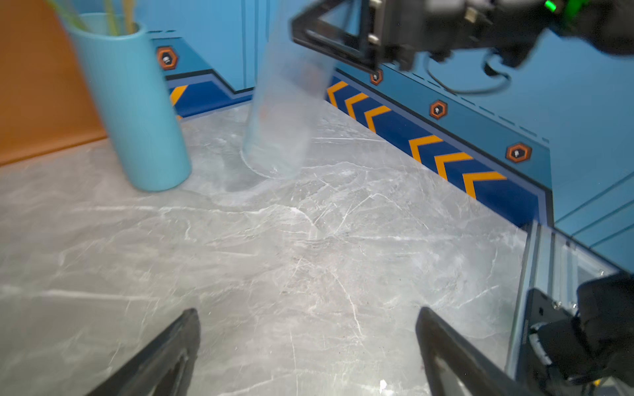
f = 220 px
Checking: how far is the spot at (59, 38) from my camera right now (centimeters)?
The spot at (59, 38) sits about 34.1 centimeters away.
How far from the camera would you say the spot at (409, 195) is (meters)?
0.501 meters.
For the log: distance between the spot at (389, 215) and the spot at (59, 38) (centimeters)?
Straight line: 61.7 centimeters.
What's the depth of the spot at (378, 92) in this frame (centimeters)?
Roughly 66.6 centimeters.
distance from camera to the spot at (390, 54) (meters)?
About 0.182 meters from the camera.
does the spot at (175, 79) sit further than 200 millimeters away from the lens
Yep
